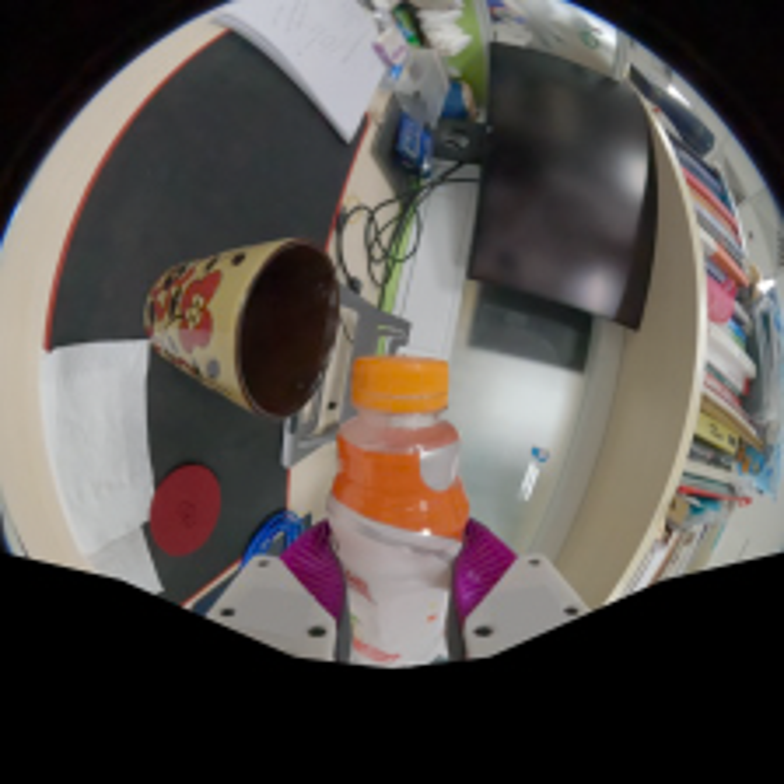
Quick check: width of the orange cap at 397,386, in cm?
1.7cm

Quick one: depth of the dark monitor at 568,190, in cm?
34.1cm

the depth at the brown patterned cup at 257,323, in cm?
17.9cm

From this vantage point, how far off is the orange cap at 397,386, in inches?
3.8in

